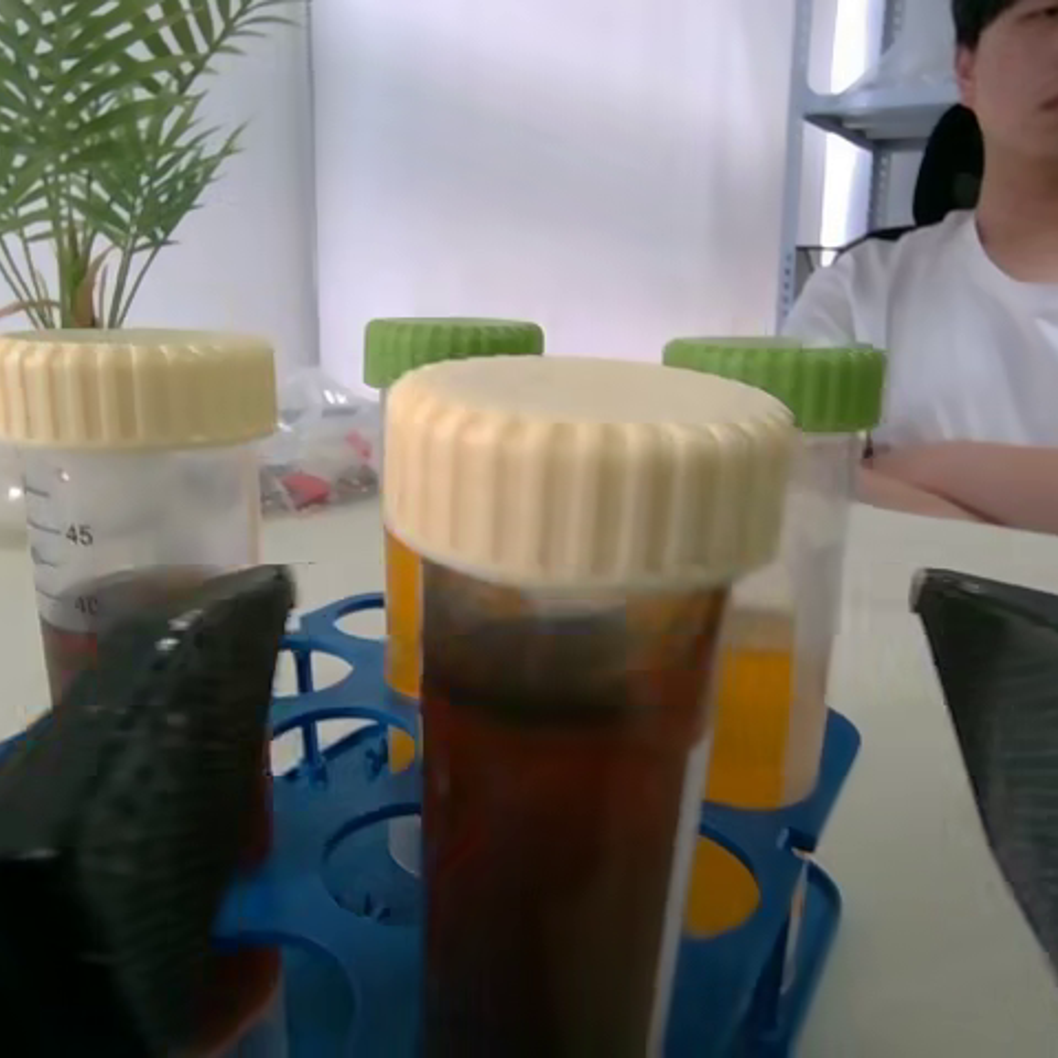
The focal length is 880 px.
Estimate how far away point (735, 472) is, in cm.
6.5
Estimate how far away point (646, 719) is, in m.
0.07
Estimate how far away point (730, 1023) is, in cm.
9.8
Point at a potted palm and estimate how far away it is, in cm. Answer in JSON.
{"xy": [51, 111], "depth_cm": 35.1}
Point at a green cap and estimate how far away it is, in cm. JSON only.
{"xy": [400, 347], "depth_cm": 15.2}
